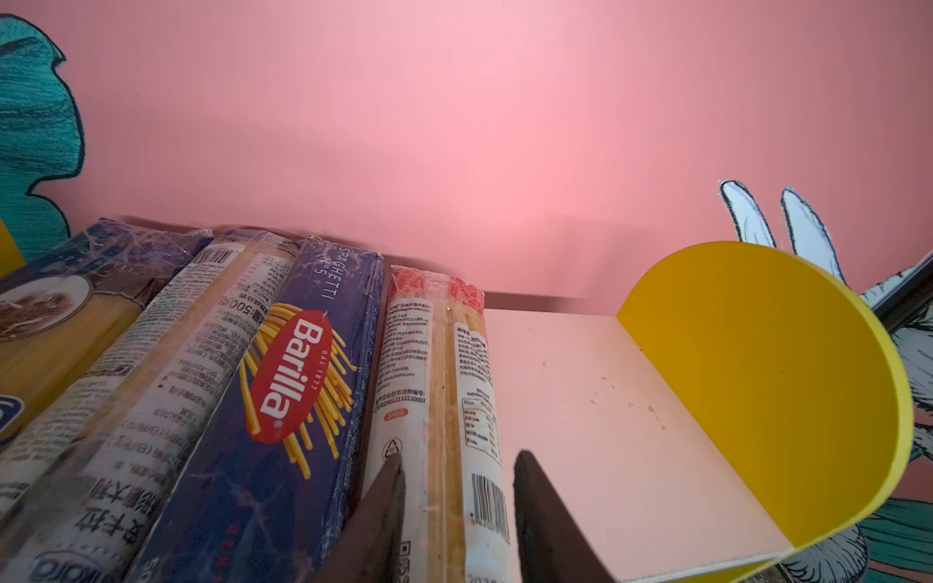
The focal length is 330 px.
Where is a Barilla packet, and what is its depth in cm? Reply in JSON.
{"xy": [250, 523], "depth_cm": 12.0}
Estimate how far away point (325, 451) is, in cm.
15.1
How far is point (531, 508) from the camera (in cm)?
7.5
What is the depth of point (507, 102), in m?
0.290
